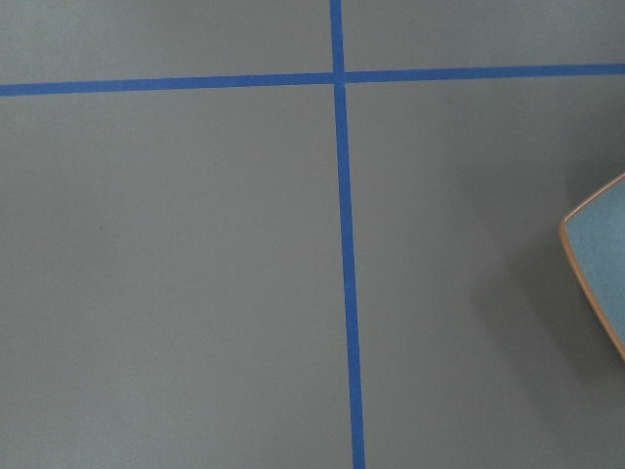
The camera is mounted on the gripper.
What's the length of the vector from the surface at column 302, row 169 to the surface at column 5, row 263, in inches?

10.3 inches.

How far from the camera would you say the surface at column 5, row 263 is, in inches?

14.9 inches.

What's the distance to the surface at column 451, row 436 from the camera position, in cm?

37.6 centimeters.

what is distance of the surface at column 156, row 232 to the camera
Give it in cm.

38.2 centimeters.

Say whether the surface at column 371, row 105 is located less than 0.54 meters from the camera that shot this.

Yep.

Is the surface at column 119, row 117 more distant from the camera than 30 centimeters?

Yep.

